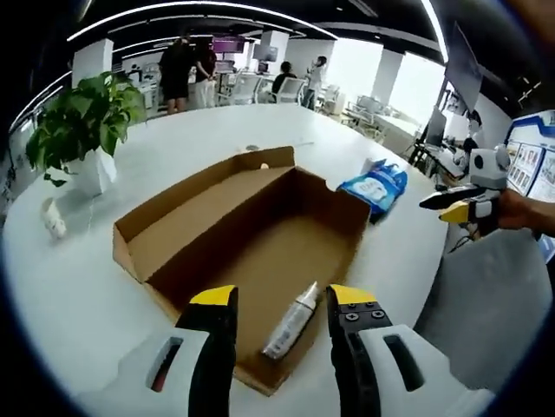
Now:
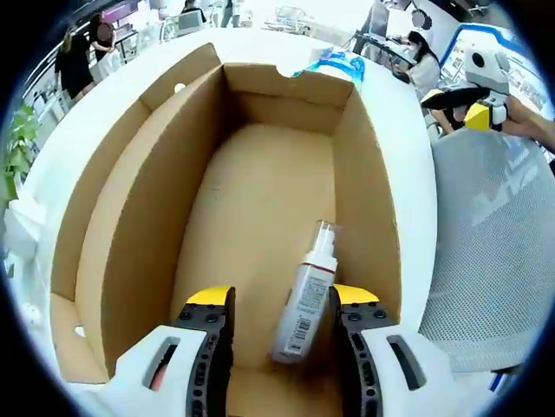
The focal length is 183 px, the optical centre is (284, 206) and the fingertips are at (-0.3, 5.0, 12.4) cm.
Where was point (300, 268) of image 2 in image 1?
[293, 304]
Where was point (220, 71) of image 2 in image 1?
[291, 171]
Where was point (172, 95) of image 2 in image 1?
[257, 169]
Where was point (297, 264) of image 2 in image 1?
[293, 301]
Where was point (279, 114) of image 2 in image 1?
[321, 212]
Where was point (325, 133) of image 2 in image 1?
[347, 235]
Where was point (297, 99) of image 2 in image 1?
[334, 206]
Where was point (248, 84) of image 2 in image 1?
[306, 186]
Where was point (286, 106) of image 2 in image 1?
[327, 208]
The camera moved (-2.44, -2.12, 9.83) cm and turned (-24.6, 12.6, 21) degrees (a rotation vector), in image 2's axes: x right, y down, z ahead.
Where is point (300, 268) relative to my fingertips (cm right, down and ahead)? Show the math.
Same point in image 1: (293, 304)
Lens distortion: too large to triangulate
Depth ≈ 12.6 cm
Right of the camera ≈ 1.2 cm
Down from the camera ≈ 4.4 cm
From the fingertips = (right, down, depth) − fingertips = (1.2, 4.4, 12.6) − (-0.3, 5.0, 12.4) = (1.5, -0.6, 0.2) cm
If I closed now, would that point be between the fingertips? yes
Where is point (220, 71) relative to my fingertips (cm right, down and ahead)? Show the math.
Same point in image 1: (291, 171)
Lens distortion: too large to triangulate
Depth ≈ 15.2 cm
Right of the camera ≈ -7.0 cm
Down from the camera ≈ -14.9 cm
From the fingertips = (right, down, depth) − fingertips = (-7.0, -14.9, 15.2) − (-0.3, 5.0, 12.4) = (-6.7, -19.9, 2.8) cm
If I closed now, would that point be between the fingertips? no
